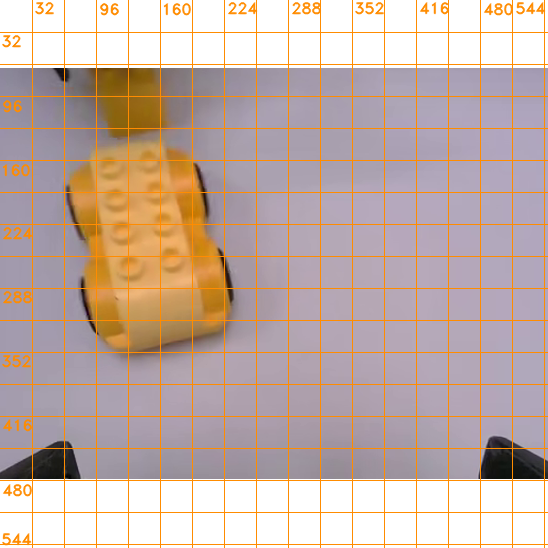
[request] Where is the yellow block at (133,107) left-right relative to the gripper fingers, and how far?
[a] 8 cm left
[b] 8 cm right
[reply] [a] 8 cm left
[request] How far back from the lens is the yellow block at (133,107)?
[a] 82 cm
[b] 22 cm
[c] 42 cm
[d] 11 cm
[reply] [b] 22 cm
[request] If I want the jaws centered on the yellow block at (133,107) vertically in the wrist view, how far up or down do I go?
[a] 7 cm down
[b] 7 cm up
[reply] [b] 7 cm up
